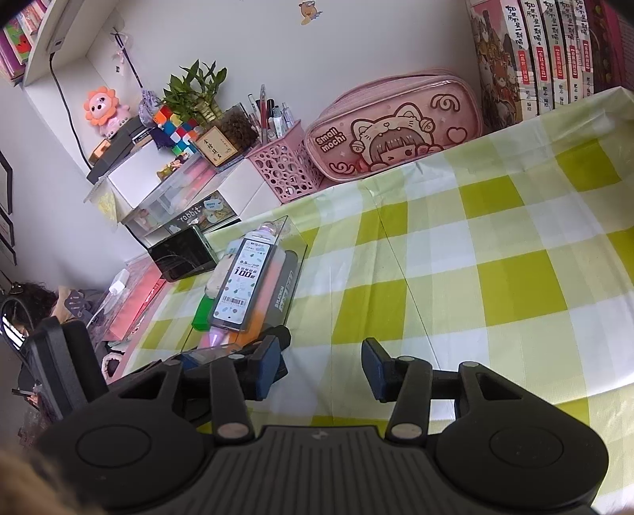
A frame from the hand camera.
How far apart are pixel column 354, row 49 and pixel column 77, row 267 in real space, point to point? Tell me briefly.
Looks like 127.9 cm.
How far are pixel column 259, row 256 and pixel column 130, row 146 from each other? Tell me briefly.
Roughly 34.8 cm.
Okay, pixel column 77, row 267 versus pixel column 259, row 256: which one's closer to the camera? Tell me briefly.
It looks like pixel column 259, row 256 is nearer.
Quick one: depth of pixel column 130, row 146? Tell me briefly.
Roughly 38.0 cm from the viewpoint.
How much distance lies between pixel column 293, row 307 and pixel column 316, row 86, point to point? Tell me briefly.
It comes to 31.4 cm.
Is it the case that pixel column 354, row 49 lies farther from the camera than pixel column 434, row 262? Write 1 for yes and 0 for no.
1
Which is further off, pixel column 293, row 307 or pixel column 316, row 86? Tell me briefly.
Pixel column 316, row 86 is deeper.
